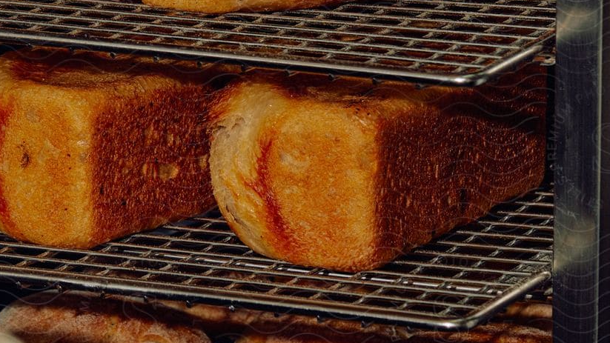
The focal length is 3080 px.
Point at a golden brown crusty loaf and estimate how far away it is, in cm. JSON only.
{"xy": [368, 163], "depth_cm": 166.3}
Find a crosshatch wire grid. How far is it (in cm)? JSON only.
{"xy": [282, 38], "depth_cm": 165.4}
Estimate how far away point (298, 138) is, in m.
1.68
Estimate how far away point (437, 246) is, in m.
1.72
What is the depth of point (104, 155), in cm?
173.6
